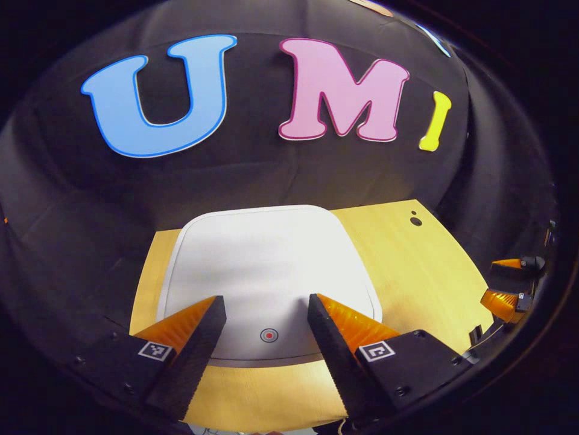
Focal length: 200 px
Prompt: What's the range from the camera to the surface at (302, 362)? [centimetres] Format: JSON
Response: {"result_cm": 11.7}

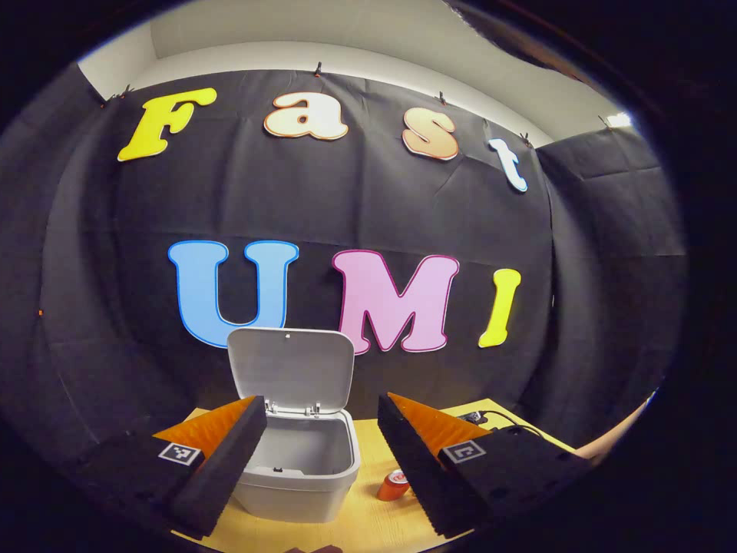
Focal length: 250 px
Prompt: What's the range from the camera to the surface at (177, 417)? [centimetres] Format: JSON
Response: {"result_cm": 51.4}

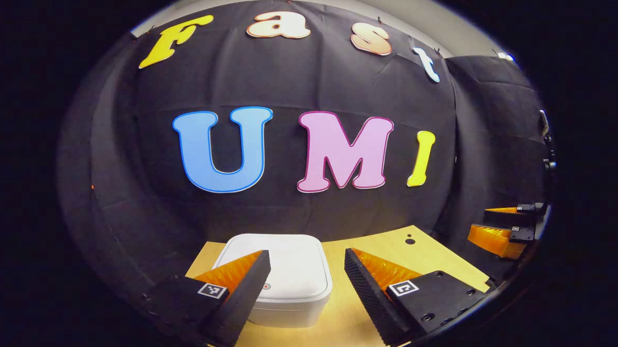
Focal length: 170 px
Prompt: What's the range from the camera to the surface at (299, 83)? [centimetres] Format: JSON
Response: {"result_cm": 47.1}

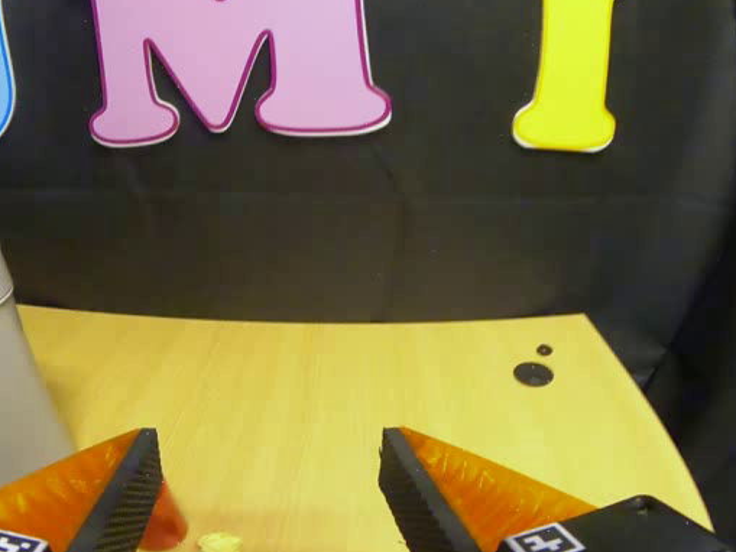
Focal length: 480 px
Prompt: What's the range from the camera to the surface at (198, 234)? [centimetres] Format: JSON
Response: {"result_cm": 57.9}

